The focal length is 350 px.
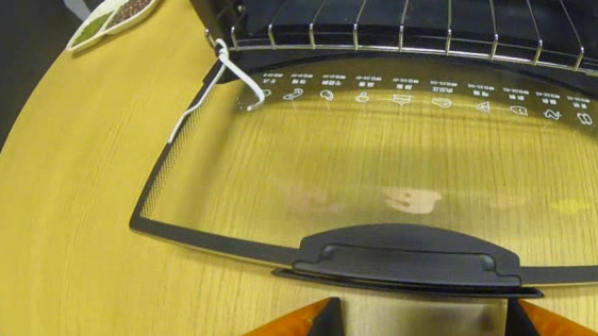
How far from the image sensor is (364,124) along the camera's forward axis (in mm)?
196

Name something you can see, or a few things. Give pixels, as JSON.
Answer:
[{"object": "wooden table", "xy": [61, 223]}, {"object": "door handle", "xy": [407, 257]}, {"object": "small dish", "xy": [118, 12]}, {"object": "wire rack", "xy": [422, 28]}]

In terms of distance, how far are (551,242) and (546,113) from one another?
0.316 ft

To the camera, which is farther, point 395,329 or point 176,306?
point 176,306

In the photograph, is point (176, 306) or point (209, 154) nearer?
point (176, 306)

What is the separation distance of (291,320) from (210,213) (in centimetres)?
8.3

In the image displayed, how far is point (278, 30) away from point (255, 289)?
6.50 inches

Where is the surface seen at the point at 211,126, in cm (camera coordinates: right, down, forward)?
(-5.9, -3.0, 22.3)

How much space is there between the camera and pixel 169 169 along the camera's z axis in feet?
0.68

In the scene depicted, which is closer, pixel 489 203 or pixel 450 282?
pixel 450 282

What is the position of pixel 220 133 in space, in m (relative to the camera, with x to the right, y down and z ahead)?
(-0.051, -0.024, 0.218)

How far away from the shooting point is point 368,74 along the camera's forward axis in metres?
0.22

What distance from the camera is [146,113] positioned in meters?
0.27

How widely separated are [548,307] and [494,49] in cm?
15.7

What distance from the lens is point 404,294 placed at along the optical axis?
145mm

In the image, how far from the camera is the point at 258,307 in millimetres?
159

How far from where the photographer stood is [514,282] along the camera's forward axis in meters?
0.11

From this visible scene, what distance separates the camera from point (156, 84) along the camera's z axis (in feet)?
0.93
